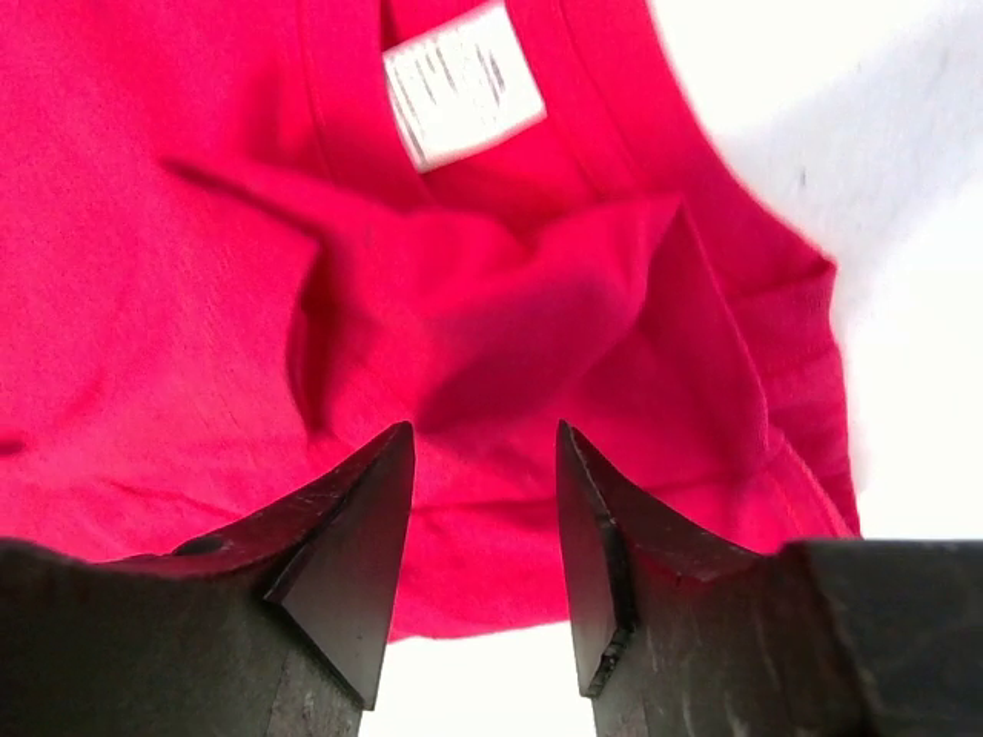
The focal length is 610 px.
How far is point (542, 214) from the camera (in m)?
0.15
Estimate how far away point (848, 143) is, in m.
0.14
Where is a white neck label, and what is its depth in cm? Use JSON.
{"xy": [461, 85], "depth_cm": 13.5}
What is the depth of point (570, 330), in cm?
13.4
